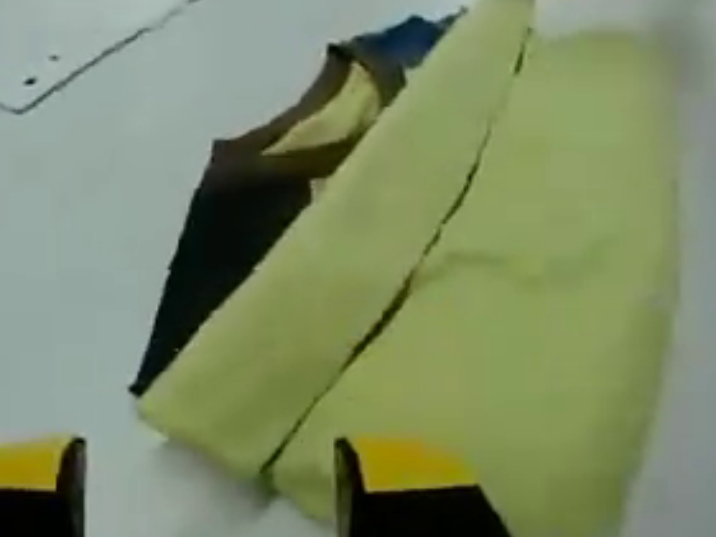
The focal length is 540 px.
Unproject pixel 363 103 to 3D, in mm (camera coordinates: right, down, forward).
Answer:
(5, -89, 285)

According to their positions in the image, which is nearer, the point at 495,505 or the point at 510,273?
the point at 495,505

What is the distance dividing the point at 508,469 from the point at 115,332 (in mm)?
152

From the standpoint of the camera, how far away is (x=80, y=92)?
30.5 centimetres

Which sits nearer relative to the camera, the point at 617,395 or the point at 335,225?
the point at 617,395

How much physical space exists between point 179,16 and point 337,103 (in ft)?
0.640

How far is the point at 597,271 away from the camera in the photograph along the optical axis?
0.705 feet

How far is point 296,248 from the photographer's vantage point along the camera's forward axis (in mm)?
203

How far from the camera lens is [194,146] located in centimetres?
26.7

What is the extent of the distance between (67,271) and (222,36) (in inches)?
8.79

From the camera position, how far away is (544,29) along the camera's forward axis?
1.199 feet

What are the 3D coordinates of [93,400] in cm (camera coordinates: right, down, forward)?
(-9.2, 5.0, 17.2)

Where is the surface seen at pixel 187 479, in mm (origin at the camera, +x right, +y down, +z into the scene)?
(-51, 70, 158)

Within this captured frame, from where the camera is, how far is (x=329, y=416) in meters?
0.169

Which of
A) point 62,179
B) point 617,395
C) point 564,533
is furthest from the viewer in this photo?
point 62,179

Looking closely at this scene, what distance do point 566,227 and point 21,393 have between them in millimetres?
237

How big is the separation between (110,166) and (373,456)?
0.711 ft

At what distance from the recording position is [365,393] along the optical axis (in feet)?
0.577

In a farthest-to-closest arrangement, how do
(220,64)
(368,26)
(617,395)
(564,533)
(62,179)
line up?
1. (368,26)
2. (220,64)
3. (62,179)
4. (617,395)
5. (564,533)

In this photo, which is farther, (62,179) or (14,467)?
(62,179)

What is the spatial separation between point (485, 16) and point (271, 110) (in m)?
0.181

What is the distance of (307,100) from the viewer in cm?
28.5

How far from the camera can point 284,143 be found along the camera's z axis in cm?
25.7
